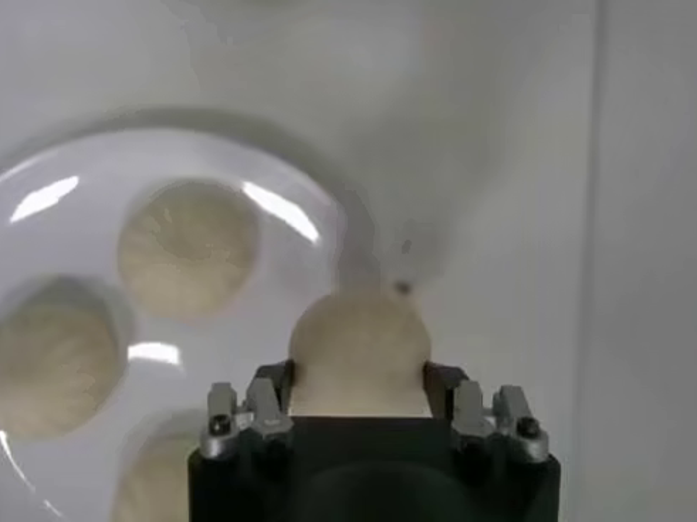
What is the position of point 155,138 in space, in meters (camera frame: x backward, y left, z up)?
(-0.289, 0.122, 0.077)

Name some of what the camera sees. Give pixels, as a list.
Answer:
- baozi (357, 345)

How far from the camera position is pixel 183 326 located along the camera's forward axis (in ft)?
1.022

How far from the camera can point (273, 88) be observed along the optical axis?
0.326 meters

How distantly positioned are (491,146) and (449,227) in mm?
71

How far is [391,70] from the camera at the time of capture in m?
0.344

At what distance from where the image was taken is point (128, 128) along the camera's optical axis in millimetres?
307

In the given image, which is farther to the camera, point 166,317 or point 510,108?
point 510,108

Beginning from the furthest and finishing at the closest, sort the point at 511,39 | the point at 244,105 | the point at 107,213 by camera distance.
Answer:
the point at 511,39, the point at 244,105, the point at 107,213

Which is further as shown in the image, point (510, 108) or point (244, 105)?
point (510, 108)

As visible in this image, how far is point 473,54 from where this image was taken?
1.169ft

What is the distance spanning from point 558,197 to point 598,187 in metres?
0.035

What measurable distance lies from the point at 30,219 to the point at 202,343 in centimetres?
13.1

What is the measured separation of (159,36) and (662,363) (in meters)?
0.464

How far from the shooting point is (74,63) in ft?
0.984

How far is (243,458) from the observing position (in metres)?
0.142

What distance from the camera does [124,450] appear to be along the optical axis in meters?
0.304

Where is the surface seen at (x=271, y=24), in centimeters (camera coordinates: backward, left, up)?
(-32.6, 5.4, 16.7)
